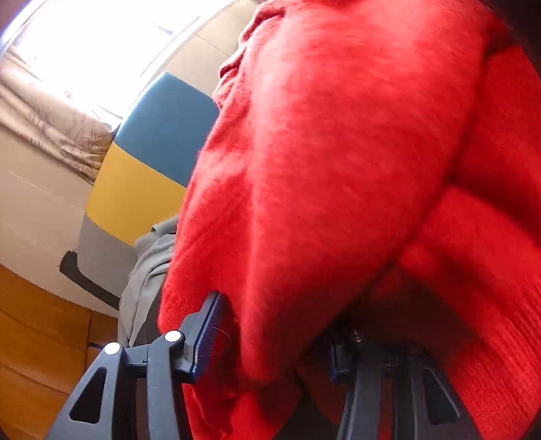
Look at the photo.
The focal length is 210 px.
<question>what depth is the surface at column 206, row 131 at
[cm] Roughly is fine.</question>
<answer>approximately 73 centimetres</answer>
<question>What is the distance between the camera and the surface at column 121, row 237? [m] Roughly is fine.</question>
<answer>approximately 0.77 metres</answer>
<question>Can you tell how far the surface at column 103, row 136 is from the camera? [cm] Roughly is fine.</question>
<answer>approximately 66 centimetres</answer>
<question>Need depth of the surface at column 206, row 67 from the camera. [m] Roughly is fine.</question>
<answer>approximately 0.81 metres</answer>
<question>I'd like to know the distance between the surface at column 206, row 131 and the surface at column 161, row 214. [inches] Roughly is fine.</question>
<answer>approximately 15 inches</answer>
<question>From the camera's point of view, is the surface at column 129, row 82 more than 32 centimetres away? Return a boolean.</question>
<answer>true</answer>
